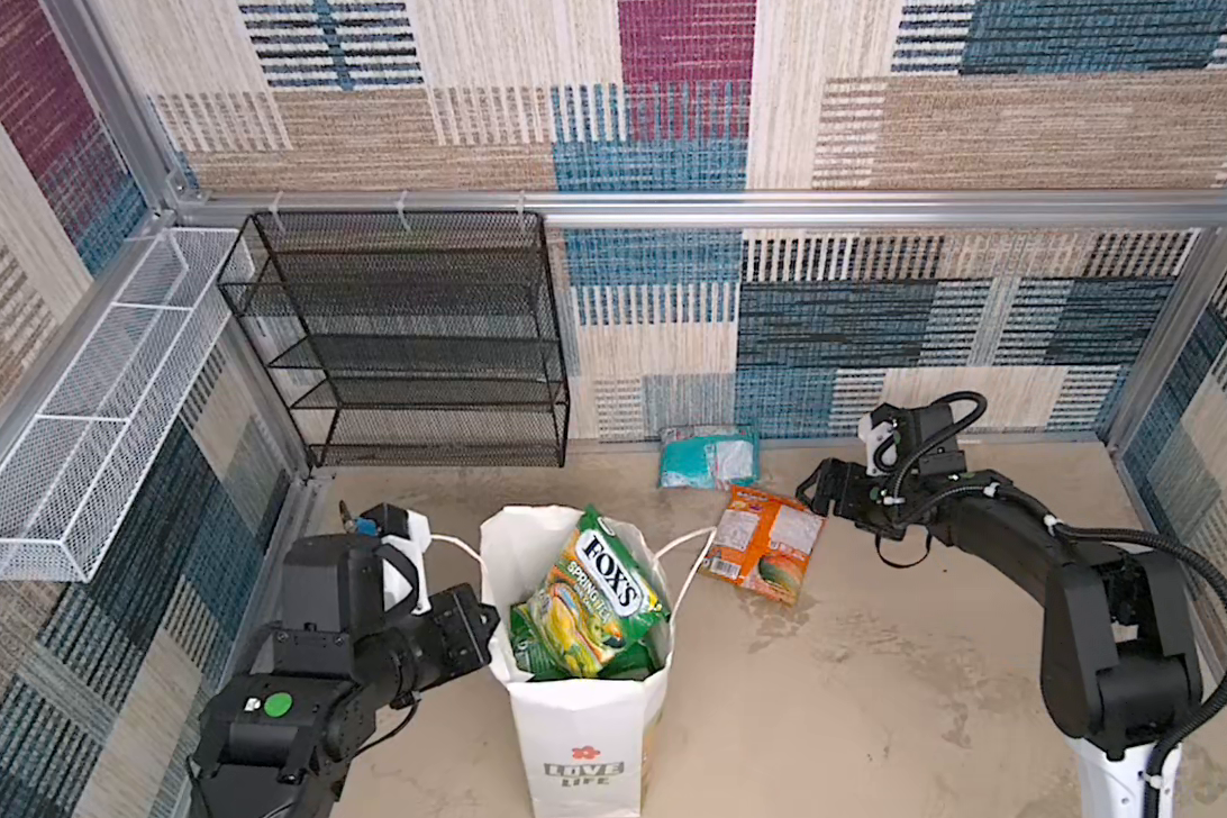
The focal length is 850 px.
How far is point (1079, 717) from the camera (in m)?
0.619
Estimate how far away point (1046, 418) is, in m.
1.272
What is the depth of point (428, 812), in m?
0.894
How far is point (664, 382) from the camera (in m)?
1.201
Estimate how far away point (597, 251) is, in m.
1.042
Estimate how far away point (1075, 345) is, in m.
1.177
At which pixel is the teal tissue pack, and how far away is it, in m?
(684, 461), 1.188 m
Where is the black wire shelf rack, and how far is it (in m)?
(391, 338), 1.125 m
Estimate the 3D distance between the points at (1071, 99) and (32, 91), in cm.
101.3
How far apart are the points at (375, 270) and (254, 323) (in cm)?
18.4
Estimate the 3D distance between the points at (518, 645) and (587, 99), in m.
0.572
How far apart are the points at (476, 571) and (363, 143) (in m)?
0.505
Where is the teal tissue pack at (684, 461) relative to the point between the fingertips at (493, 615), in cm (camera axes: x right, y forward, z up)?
17.2, 43.6, 17.0
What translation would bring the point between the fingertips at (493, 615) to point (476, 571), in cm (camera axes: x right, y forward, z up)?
-1.8, 1.3, 3.8
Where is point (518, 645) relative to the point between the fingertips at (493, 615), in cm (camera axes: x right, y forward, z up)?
0.2, 10.3, -4.1
